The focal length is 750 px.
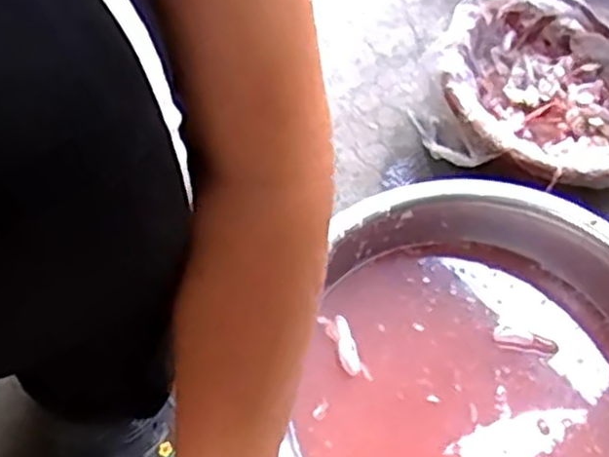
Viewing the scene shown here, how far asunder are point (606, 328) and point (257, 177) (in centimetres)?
42.0

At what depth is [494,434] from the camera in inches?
21.20

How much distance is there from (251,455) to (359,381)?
22.5 cm

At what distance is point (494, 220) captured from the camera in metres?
0.612

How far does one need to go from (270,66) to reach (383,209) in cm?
34.4

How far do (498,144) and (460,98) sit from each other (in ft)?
0.177

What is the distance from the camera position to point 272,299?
1.012 feet

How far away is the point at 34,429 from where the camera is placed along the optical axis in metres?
0.567

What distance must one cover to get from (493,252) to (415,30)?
0.302 metres

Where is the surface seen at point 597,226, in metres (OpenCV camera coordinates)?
(0.227, 0.000, 0.582)

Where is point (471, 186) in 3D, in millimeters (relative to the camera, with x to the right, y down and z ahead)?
(131, -31, 594)

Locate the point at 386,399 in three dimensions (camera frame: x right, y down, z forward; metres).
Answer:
(0.062, 0.128, 0.550)

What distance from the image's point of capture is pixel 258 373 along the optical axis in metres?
0.322

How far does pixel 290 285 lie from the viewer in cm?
30.8

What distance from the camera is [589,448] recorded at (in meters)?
0.535

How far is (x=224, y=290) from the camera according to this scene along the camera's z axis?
1.009ft

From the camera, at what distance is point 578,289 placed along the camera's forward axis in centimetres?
60.5
